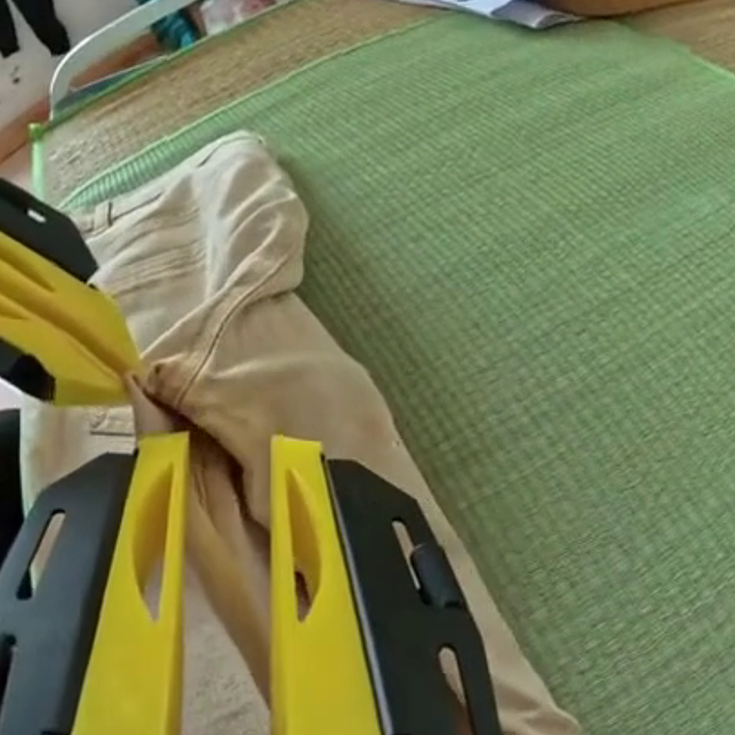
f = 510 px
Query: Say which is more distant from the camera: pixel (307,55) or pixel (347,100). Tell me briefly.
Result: I think pixel (307,55).
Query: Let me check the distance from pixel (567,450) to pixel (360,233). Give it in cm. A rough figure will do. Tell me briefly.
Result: 26 centimeters
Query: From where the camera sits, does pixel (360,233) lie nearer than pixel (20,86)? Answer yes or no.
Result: Yes.
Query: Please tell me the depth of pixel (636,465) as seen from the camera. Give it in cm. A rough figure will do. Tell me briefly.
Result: About 31 centimeters.
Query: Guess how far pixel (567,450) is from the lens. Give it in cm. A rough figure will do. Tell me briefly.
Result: The camera is 32 centimeters from pixel (567,450).
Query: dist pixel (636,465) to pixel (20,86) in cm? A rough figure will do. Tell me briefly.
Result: Just about 383 centimeters.
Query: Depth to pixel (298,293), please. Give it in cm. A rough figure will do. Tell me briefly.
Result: Approximately 44 centimeters.
